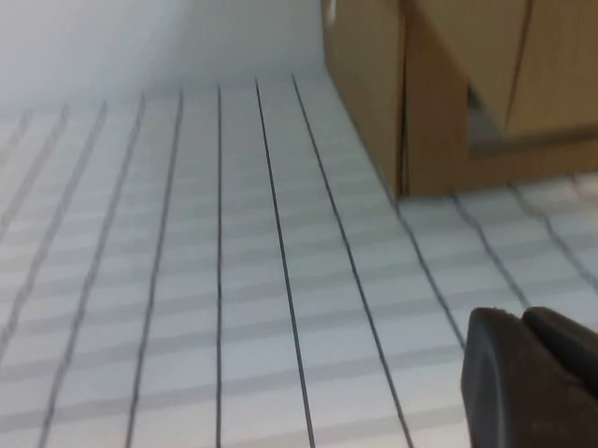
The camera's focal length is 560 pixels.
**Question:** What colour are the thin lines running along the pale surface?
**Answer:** Black

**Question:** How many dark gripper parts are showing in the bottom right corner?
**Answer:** Two

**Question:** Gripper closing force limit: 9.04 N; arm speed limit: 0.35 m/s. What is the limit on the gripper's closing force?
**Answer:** The gripper's closing force is limited to 9.04 N.

**Question:** Does the pale wall at (140, 37) lie beyond 53 centimeters of the camera? Return a boolean.
**Answer:** True

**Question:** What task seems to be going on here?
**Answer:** It isn't clear, as the gripper isn't holding anything in view and is just above a mostly empty striped surface.

**Question:** The point at (129, 52) is how far from the camera? Roughly is fine.
**Answer:** That's 68 centimeters.

**Question:** Guess how far the point at (473, 180) is from the lens. Roughly is fine.
**Answer:** The depth is 44 centimeters.

